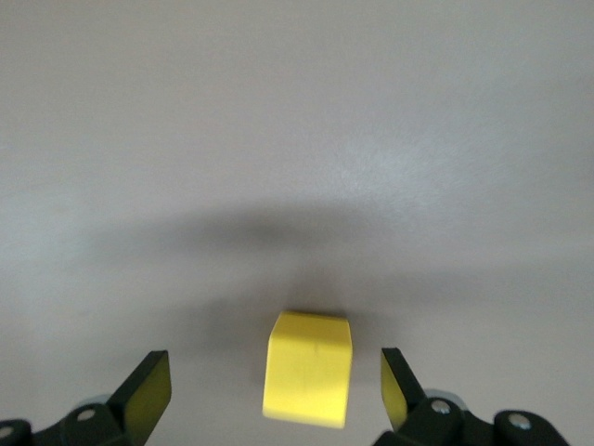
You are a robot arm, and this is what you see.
How far into the scene is the surface at <96, 371>, counting from the camera?
1: 60.2 cm
2: 12.7 cm
3: 27.6 cm
4: 131.3 cm
3
How far does the block at <310, 380> lie from the point of view of this shot?
1: 52.6 cm
2: 21.3 cm
3: 33.4 cm
2
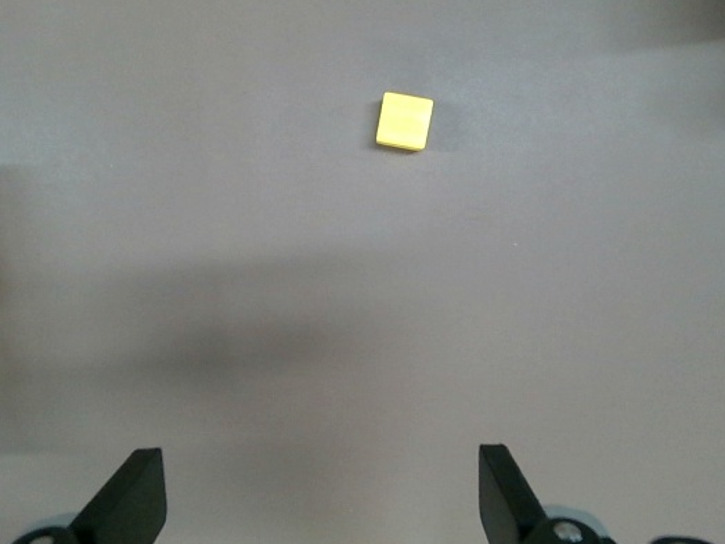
How far into the scene is the block at <403, 121>, counting from the camera?
1: 106.6 cm
2: 53.0 cm
2
How far does the surface at <435, 487> lie from the point of view of this shot?
1: 120.2 cm
2: 65.0 cm
2
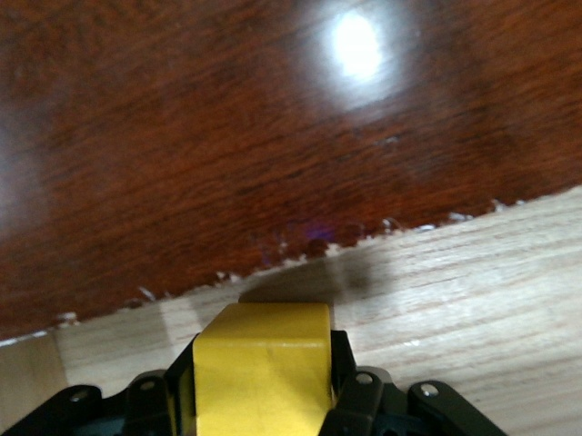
How far into the scene is the pale drawer floor at <473, 290>, counting from the camera?
1: 16.0 cm
2: 31.9 cm
3: 8.1 cm
1
How far does the surface at <85, 406> lie from the point of view of this shot?
1: 20.7 cm
2: 42.5 cm
3: 10.1 cm
4: 87.3 cm
3
